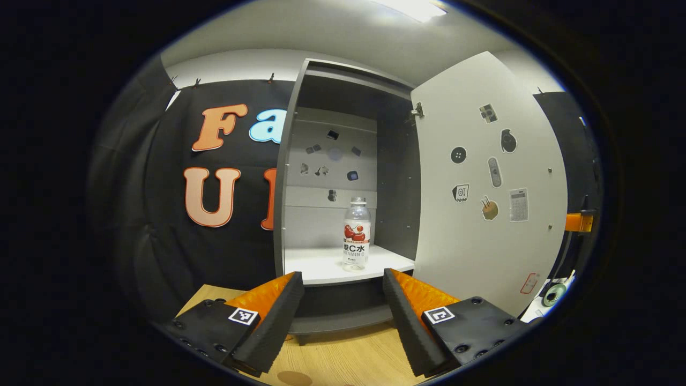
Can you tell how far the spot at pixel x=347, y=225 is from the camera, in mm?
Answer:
~388mm.
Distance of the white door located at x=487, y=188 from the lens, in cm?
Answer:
~22.8cm.
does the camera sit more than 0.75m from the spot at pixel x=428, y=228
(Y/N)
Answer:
N.
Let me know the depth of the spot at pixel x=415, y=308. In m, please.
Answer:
~0.077m.
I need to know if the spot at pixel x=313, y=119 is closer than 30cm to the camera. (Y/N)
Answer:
N.
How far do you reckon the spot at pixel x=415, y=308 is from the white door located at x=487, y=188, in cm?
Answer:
~28.6cm.
